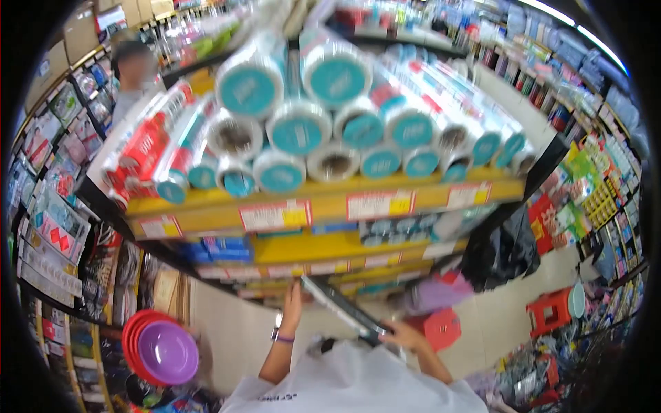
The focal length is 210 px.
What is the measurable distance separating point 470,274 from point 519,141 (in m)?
0.428

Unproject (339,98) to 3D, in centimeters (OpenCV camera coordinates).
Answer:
(0.7, -10.0, 17.2)

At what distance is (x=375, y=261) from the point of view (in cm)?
48.1

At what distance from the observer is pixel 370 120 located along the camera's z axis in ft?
0.616

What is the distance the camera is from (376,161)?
0.793ft

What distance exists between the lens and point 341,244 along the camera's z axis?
1.598ft

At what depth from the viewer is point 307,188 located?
9.79 inches

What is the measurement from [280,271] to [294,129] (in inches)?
14.65

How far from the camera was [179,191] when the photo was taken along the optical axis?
0.232m

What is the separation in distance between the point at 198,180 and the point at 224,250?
0.230m

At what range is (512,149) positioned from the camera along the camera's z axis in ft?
0.707

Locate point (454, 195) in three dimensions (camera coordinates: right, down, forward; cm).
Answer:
(18.2, -2.0, 27.4)

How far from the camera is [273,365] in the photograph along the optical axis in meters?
0.395

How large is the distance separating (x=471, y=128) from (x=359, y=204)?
17.2cm

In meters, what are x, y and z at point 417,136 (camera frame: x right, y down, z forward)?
(0.093, -0.078, 0.205)

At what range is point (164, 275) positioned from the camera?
125.1 centimetres

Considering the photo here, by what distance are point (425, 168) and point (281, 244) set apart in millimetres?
357
